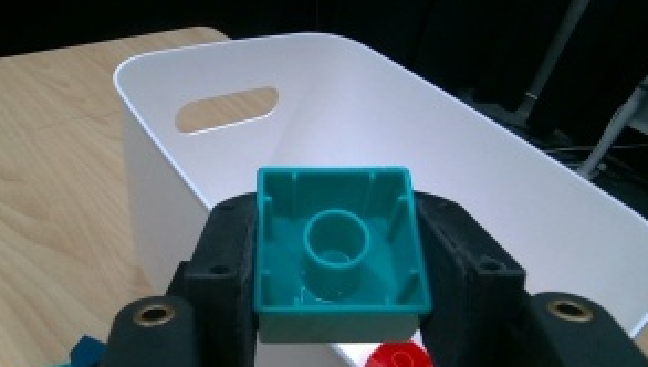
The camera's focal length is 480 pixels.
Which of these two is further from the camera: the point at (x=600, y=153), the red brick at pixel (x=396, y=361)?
The point at (x=600, y=153).
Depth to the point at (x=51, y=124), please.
0.438 meters.
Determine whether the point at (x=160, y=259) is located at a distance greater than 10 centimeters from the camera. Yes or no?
Yes.
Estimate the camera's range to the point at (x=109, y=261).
0.332 meters.
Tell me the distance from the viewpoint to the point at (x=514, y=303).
0.070 meters.
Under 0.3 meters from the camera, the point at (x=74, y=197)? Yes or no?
No.
